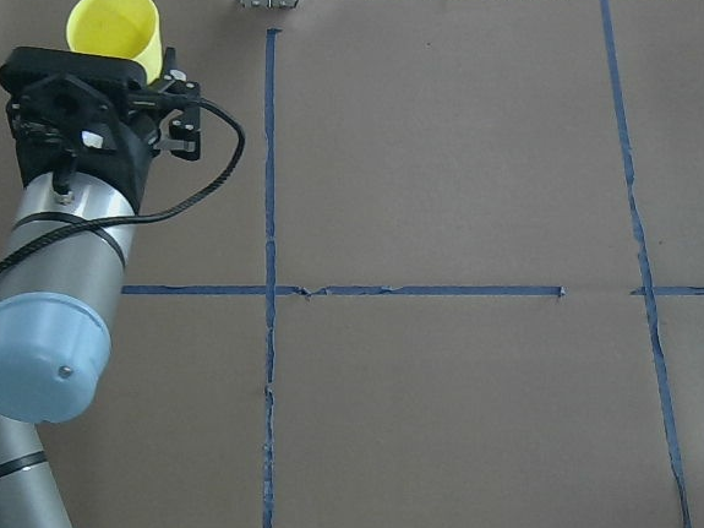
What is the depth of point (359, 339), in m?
0.88
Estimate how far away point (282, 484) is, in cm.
82.4
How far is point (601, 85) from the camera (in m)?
0.99
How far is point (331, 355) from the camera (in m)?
0.87
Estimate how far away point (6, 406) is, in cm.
51.1
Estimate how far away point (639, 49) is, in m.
1.01
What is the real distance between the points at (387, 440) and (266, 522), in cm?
14.4
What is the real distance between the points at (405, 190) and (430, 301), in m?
0.14
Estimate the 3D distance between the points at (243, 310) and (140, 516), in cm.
23.6
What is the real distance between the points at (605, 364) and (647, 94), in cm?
34.8
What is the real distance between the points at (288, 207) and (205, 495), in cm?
32.9
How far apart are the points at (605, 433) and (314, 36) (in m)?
0.57
